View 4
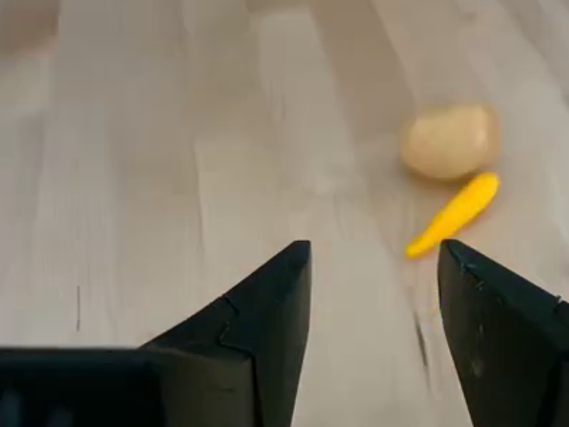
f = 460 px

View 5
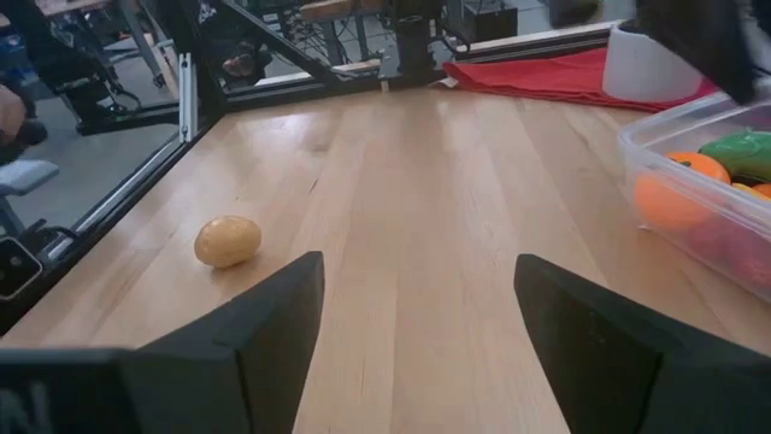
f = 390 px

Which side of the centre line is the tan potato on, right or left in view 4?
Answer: right
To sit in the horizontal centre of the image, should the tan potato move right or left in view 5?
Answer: right
